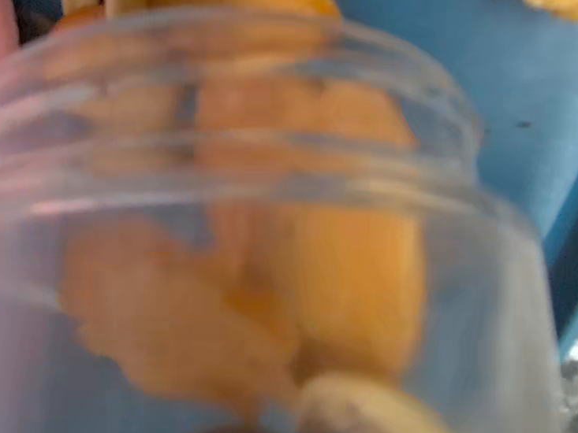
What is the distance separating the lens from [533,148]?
0.117 m

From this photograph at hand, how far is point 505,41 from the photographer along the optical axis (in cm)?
11.2

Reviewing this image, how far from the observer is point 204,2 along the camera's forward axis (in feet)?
0.335

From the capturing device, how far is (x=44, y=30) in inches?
5.38

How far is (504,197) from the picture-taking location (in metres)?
0.122

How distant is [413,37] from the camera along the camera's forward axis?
0.116 meters

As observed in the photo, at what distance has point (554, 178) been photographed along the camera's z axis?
118mm

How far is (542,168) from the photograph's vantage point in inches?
4.66
